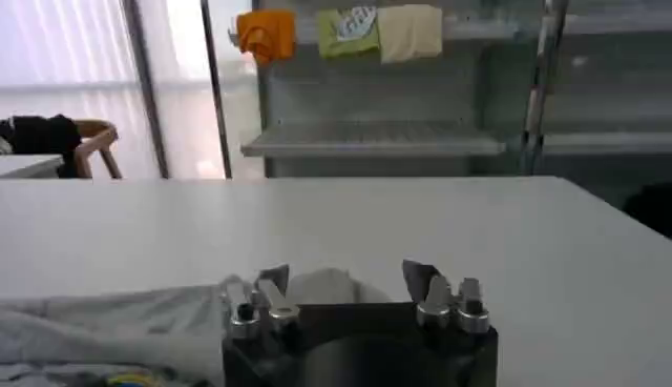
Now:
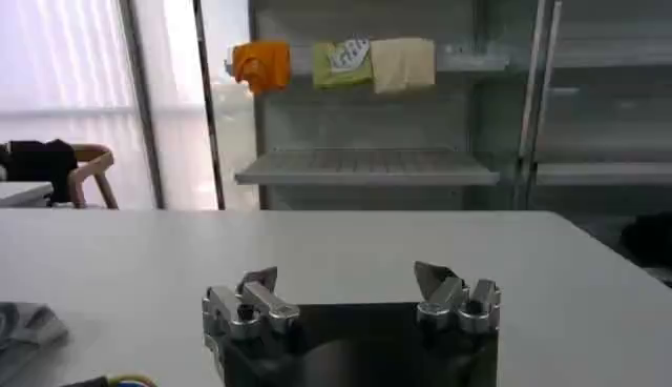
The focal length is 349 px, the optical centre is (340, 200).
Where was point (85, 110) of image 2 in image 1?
[85, 85]
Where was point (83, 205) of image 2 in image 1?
[89, 176]
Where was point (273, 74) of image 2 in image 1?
[278, 43]
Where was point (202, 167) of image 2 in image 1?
[206, 142]
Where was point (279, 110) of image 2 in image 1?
[285, 83]
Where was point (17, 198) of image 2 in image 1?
[26, 171]
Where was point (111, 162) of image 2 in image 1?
[115, 137]
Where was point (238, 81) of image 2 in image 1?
[243, 52]
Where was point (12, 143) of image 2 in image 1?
[14, 118]
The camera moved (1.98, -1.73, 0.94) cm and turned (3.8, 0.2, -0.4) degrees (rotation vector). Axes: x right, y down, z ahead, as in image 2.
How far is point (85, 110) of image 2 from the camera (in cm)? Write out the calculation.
Same point in image 1: (85, 85)
Lens distortion: small
Corrected for the turn = (85, 85) rotated by (-3.8, -0.2, 0.4) degrees = (89, 108)
Shift in x = 89 - 85 = 4 px, too small to triangulate
Depth ~ 186.8 cm
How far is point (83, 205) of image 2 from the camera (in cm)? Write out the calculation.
Same point in image 1: (89, 176)
Lens distortion: small
Corrected for the turn = (89, 176) rotated by (-3.8, -0.2, 0.4) degrees = (88, 197)
Shift in y = 197 - 205 = -8 px, too small to triangulate
Depth ~ 142.2 cm
